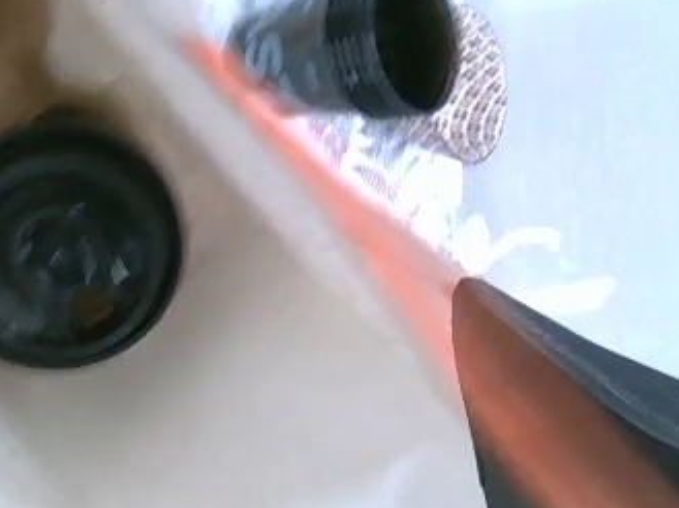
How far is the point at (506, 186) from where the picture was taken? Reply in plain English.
Seen from the camera, the point at (506, 186) lies at a depth of 0.726 metres.
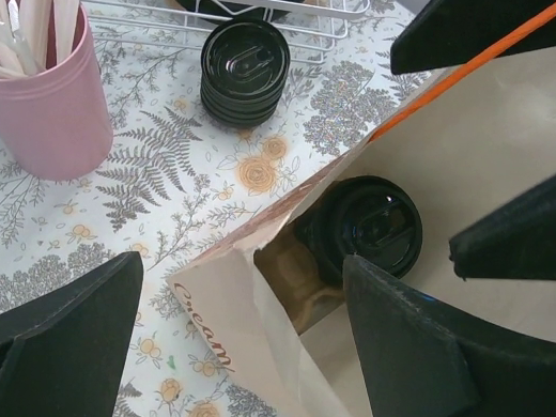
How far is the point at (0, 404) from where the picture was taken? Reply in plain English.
Seen from the camera, the point at (0, 404) lies at a depth of 0.062 metres.
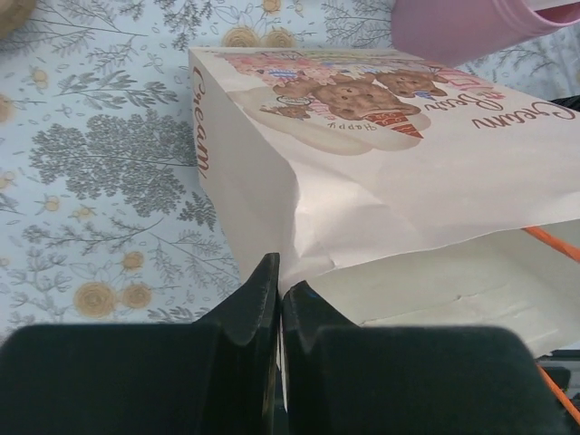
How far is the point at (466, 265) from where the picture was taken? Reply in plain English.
Seen from the camera, the point at (466, 265) lies at a depth of 0.255 metres.
